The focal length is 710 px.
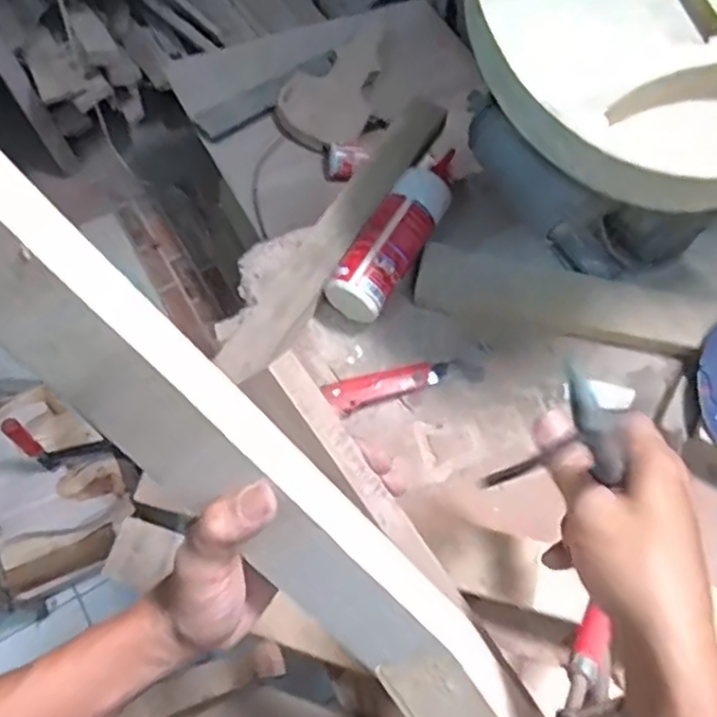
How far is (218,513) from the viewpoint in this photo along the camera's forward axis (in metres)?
0.329

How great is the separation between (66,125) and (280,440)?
1.493 m

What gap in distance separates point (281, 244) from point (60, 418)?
74.8 centimetres

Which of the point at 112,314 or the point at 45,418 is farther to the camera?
the point at 45,418

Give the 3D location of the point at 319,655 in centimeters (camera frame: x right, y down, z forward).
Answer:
(-3.6, 27.2, 64.7)

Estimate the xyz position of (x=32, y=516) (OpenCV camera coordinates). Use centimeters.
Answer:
(-58.3, 28.3, 126.2)

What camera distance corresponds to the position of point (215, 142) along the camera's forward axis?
1311 mm

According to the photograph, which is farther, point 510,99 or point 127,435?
point 510,99

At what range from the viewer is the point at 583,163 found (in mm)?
519

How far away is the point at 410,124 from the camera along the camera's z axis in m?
0.829

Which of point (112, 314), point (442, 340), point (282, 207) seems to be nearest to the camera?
point (112, 314)

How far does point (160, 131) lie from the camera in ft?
5.961

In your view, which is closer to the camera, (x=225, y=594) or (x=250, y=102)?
(x=225, y=594)

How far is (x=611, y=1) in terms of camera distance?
55.4 cm

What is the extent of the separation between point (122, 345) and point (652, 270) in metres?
0.674

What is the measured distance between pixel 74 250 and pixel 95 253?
0.014m

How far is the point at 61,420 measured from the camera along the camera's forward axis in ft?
4.409

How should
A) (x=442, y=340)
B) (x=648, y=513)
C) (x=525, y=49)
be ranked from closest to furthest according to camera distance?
1. (x=648, y=513)
2. (x=525, y=49)
3. (x=442, y=340)

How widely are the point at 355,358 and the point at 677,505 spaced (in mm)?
460

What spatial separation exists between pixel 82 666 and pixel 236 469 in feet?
0.455

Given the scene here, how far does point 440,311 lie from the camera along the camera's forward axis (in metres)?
0.772

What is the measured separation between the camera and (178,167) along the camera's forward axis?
1723 millimetres

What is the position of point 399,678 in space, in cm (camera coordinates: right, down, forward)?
(2.3, 18.3, 40.3)
